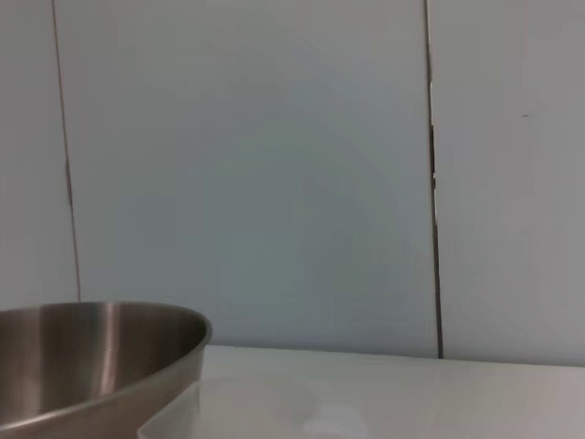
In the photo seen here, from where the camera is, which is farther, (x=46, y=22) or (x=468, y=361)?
(x=46, y=22)

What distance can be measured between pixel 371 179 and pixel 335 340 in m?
0.162

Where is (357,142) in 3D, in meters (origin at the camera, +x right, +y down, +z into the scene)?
(0.054, -0.072, 0.508)

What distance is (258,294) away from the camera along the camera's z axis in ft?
1.855

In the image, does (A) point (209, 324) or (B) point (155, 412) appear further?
(A) point (209, 324)

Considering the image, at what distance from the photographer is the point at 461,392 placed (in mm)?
432

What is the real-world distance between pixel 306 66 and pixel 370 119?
0.079 m

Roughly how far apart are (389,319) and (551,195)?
0.178 m

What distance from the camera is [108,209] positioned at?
2.019 feet

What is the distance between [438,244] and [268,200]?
16.8 centimetres

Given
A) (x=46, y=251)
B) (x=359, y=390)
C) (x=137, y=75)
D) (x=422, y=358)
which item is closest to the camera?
(x=359, y=390)

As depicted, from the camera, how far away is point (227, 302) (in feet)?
1.901

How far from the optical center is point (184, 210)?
58.2 centimetres

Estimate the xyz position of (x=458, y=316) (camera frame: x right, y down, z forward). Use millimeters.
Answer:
(143, 86, 498)

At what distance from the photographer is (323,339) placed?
54.7 cm

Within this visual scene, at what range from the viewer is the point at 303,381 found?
1.546ft

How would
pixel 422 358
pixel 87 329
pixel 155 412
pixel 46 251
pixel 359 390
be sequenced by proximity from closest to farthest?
1. pixel 155 412
2. pixel 87 329
3. pixel 359 390
4. pixel 422 358
5. pixel 46 251

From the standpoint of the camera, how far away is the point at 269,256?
21.87 inches

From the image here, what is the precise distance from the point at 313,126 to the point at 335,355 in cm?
22.0

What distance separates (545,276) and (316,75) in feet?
0.875

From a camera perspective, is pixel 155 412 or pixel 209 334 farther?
pixel 209 334

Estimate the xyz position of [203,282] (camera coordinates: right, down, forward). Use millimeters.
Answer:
(-101, 65, 586)

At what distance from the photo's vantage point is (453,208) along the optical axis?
19.17 inches
